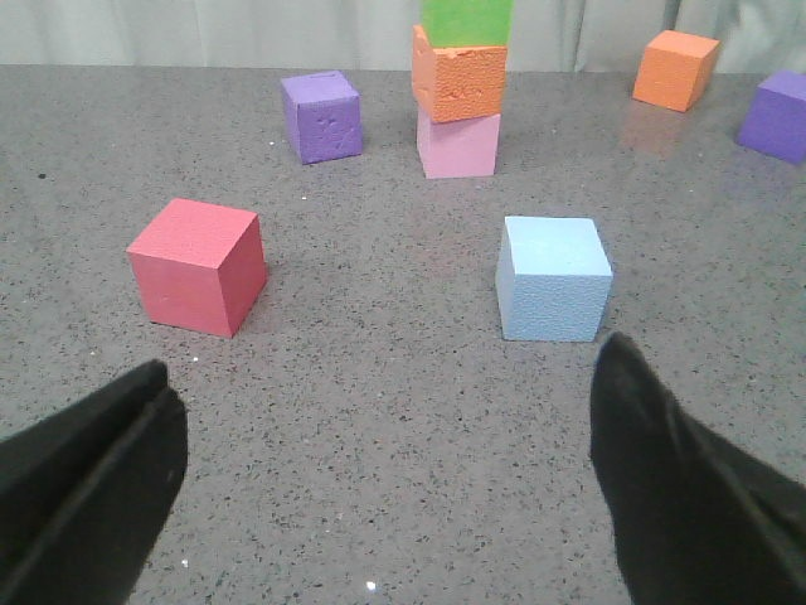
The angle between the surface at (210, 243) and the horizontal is 1 deg.
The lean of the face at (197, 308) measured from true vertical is 0 deg.
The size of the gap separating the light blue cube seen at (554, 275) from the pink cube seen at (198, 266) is 6.3 inches.
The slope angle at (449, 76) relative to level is 87 deg.
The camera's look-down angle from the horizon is 43 deg.
